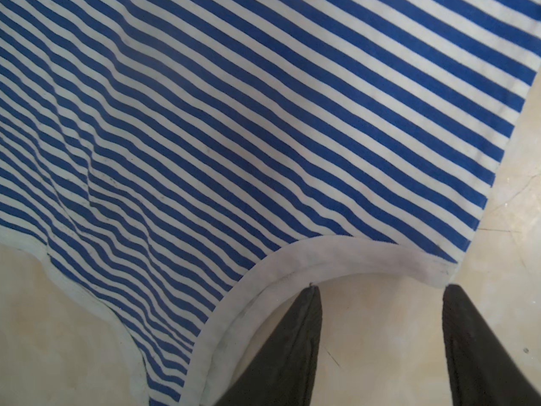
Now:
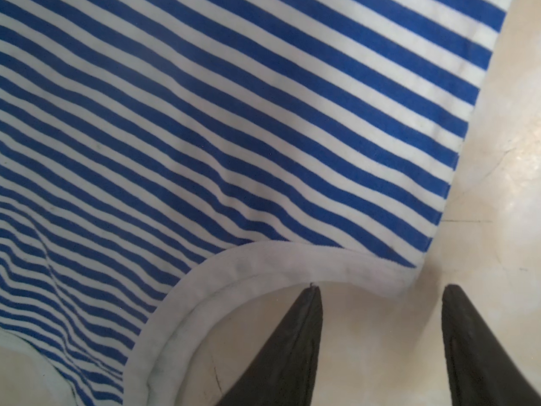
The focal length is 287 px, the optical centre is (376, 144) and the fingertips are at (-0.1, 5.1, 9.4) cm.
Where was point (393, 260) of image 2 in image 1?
[439, 256]
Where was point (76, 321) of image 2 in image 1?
[161, 294]
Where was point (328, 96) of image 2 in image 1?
[396, 124]
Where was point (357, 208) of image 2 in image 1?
[411, 212]
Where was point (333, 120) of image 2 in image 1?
[397, 142]
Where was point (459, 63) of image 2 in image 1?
[500, 107]
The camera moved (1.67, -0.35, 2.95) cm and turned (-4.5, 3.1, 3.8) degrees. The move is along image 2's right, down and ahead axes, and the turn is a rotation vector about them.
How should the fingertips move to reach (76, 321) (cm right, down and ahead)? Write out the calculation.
Match in image 1: (161, 294)
Lens distortion: small
Without the rotation = (161, 294) rotated by (4.5, -3.1, -3.8) degrees = (155, 286)
Parallax in x = 155 - 76 = 79 px
Pixels from centre = 155 - 376 = -221 px
Depth = (focal length · move right - pixels from centre · move ahead) / parallax = (287 · 1.67 - (-221) · 2.95) / 79 = (479.29 - (-651.95)) / 79 = 1131.24 / 79 = 14.3 cm
Right of the camera ≈ -15.0 cm
Down from the camera ≈ 8.3 cm
Offset = (right, down, depth) - fingertips = (-15.0, 8.3, 14.3) - (-0.1, 5.1, 9.4) = (-14.9, 3.2, 4.9) cm
Between the fingers? no
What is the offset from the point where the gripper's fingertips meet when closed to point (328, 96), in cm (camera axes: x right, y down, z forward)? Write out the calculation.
Match in image 1: (396, 124)
Lens distortion: small
Without the rotation = (396, 124) rotated by (4.5, -3.1, -3.8) degrees = (378, 100)
Parallax in x = 378 - 328 = 50 px
Pixels from centre = 378 - 376 = 2 px
Depth = (focal length · move right - pixels from centre · move ahead) / parallax = (287 · 1.67 - 2 · 2.95) / 50 = (479.29 - 5.9) / 50 = 473.39 / 50 = 9.5 cm
Right of the camera = (x - centre x) · depth / focal length = (328 - 376) · 9.5 / 287 = -1.6 cm
Down from the camera = (y - centre y) · depth / focal length = (96 - 144) · 9.5 / 287 = -1.6 cm
Offset = (right, down, depth) - fingertips = (-1.6, -1.6, 9.5) - (-0.1, 5.1, 9.4) = (-1.5, -6.7, 0.1) cm
Between the fingers? no
